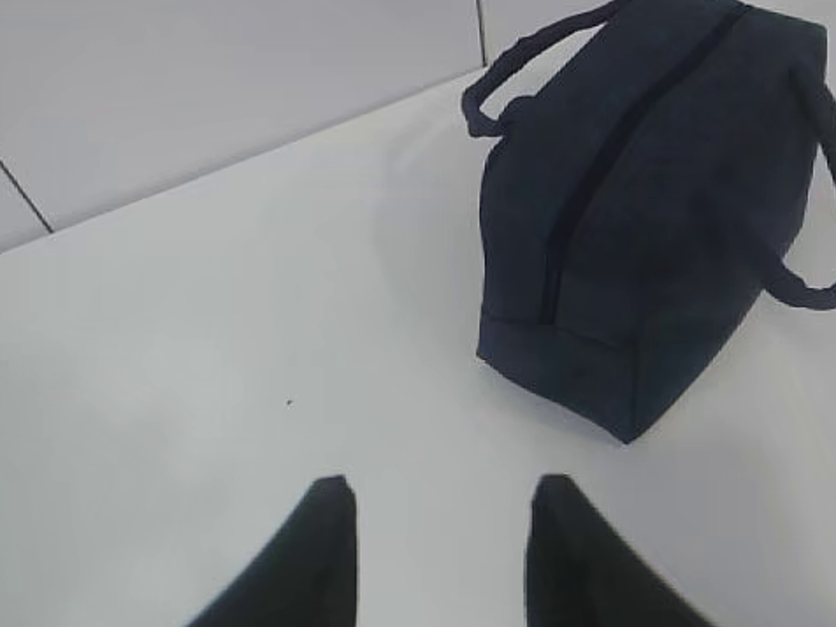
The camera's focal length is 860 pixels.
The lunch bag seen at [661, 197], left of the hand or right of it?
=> Relative to my fingers, the lunch bag seen at [661, 197] is on my right.
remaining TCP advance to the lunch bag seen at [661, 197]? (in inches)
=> Along the gripper's pointing direction, the lunch bag seen at [661, 197] lies ahead of the fingertips by 13.1 inches.
